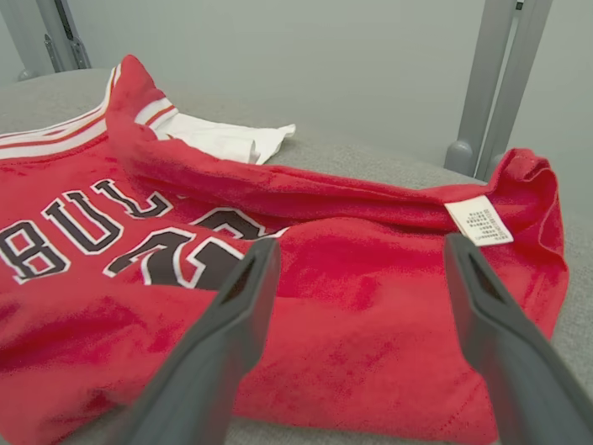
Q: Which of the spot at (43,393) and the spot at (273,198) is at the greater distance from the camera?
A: The spot at (273,198).
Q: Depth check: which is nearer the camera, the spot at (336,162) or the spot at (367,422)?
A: The spot at (367,422).
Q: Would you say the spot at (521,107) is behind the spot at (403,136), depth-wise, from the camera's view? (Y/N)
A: N.
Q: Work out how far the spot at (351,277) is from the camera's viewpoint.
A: About 20.6 centimeters.
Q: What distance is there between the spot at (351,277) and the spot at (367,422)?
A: About 7.3 centimeters.
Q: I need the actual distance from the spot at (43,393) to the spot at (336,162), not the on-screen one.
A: About 23.2 centimeters.
